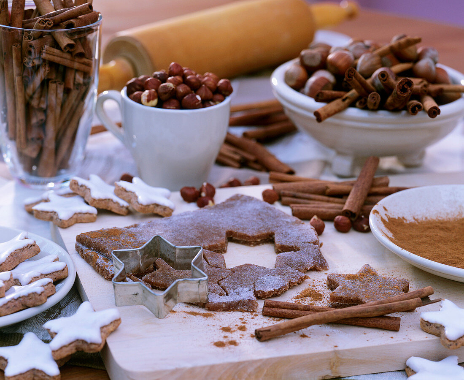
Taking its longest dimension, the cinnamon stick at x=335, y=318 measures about 0.077 m.
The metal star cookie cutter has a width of 0.044 m.
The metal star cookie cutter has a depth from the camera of 0.368 m.
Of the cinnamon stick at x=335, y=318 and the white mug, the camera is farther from the white mug.
